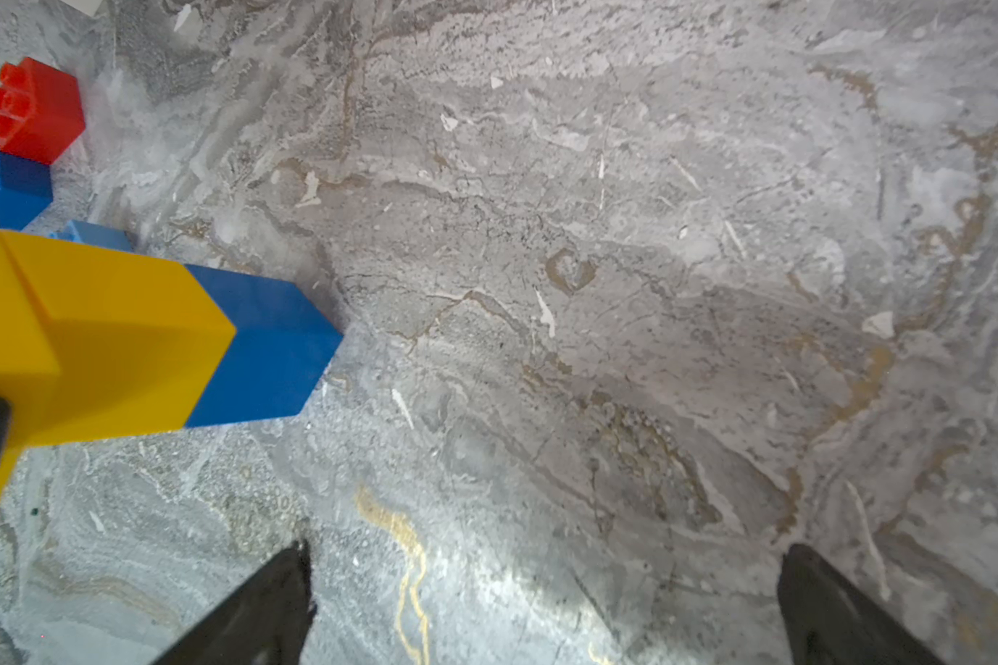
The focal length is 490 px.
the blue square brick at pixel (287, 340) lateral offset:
Left 0.08 m
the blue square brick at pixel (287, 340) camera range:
0.15 m
